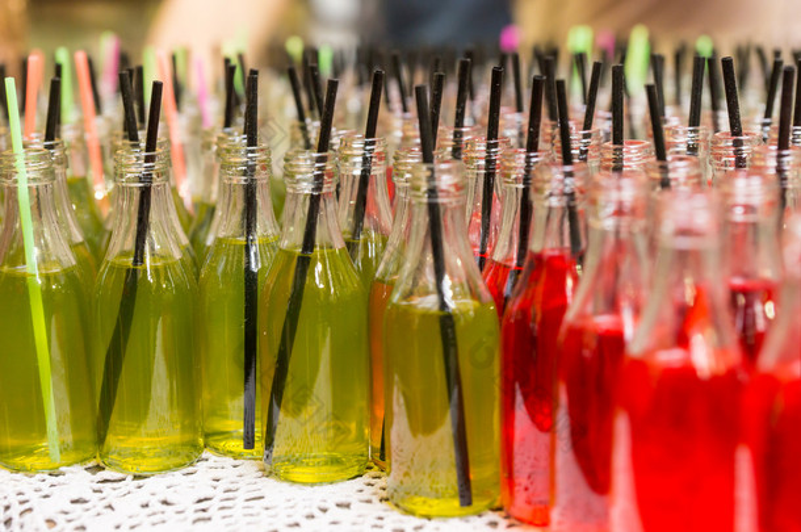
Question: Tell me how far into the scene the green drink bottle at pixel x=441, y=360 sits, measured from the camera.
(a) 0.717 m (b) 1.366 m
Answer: (a) 0.717 m

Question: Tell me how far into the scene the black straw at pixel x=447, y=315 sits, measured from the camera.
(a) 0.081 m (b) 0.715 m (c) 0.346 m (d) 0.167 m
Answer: (b) 0.715 m

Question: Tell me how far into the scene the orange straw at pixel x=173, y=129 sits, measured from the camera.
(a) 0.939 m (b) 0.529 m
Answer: (a) 0.939 m

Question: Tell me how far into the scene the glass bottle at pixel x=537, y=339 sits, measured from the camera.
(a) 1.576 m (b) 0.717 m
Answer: (b) 0.717 m

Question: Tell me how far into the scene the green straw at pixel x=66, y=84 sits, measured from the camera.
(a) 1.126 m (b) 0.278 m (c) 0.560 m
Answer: (a) 1.126 m

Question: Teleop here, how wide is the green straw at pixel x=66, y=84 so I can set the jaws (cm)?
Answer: 0.7 cm.

